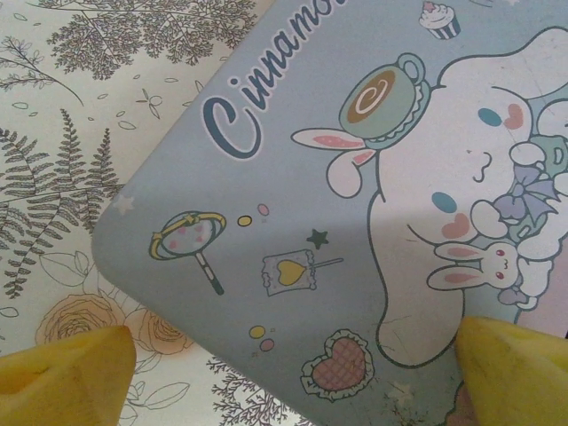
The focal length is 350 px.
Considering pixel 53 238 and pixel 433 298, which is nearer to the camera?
pixel 433 298

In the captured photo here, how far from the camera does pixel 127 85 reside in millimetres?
194

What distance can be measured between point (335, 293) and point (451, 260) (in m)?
0.036

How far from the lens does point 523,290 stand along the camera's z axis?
0.325 feet

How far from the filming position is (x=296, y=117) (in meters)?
0.107

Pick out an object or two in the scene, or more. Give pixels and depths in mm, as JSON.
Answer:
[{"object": "pale blue tin", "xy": [293, 177], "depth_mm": 103}]

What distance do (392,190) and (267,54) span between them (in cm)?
5.8

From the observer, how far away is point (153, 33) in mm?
204

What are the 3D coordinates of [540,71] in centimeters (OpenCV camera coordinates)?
(8.4, -4.7, 11.3)

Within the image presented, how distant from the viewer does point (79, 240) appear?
171 mm

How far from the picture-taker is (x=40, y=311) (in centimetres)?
16.1

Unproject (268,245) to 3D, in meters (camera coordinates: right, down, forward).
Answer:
(-0.005, 0.009, 0.097)

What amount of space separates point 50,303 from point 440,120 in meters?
0.185

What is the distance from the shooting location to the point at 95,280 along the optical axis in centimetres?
16.6

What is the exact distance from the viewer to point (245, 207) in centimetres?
10.0

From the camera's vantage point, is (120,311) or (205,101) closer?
(205,101)

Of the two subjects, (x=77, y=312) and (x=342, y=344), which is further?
(x=77, y=312)
